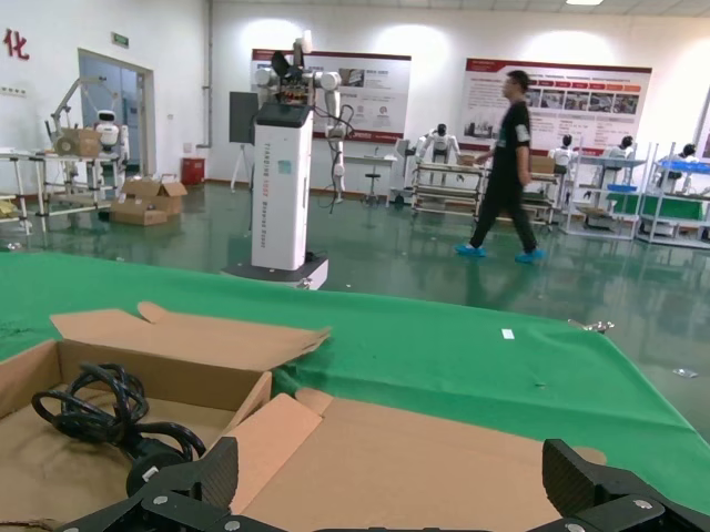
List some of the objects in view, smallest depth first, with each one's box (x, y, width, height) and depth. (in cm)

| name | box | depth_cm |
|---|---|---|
| brown cardboard box | [230, 390, 329, 142] | 36.8 |
| black power cable | [32, 362, 173, 133] | 36.9 |
| brown cardboard box | [0, 303, 327, 219] | 45.0 |
| white robot | [224, 32, 125, 257] | 257.4 |
| brown cardboard box | [54, 129, 47, 29] | 422.9 |
| metal rack | [0, 151, 122, 84] | 484.6 |
| brown cardboard box | [122, 180, 65, 36] | 499.4 |
| green exit sign | [111, 32, 18, 17] | 565.4 |
| metal rack | [561, 155, 87, 86] | 601.1 |
| brown cardboard box | [530, 155, 25, 20] | 615.1 |
| wall poster | [459, 59, 192, 95] | 625.5 |
| white robot | [417, 124, 43, 61] | 641.3 |
| metal rack | [412, 162, 72, 54] | 652.5 |
| wall poster | [251, 50, 161, 94] | 658.8 |
| red box | [181, 157, 24, 28] | 694.2 |

